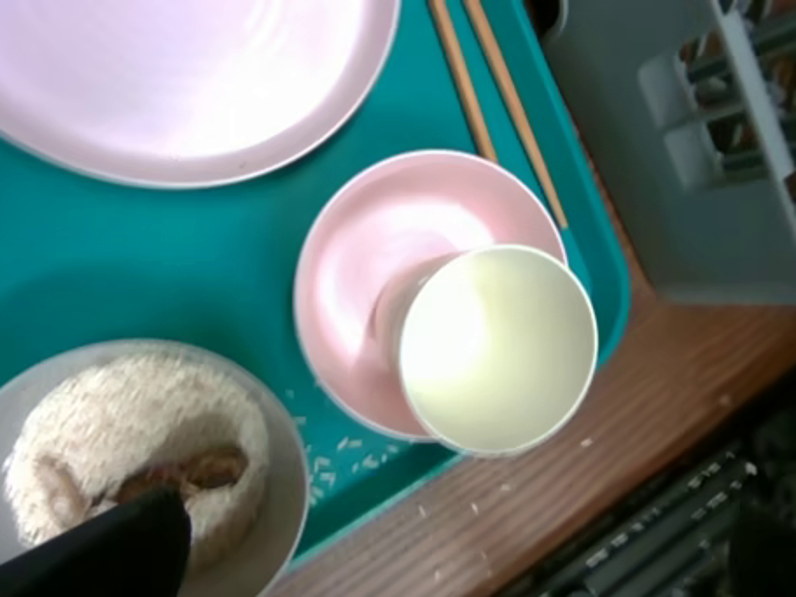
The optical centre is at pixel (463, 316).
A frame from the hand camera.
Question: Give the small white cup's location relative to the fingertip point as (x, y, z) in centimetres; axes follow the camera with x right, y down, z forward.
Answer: 2.6, -0.8, 14.4

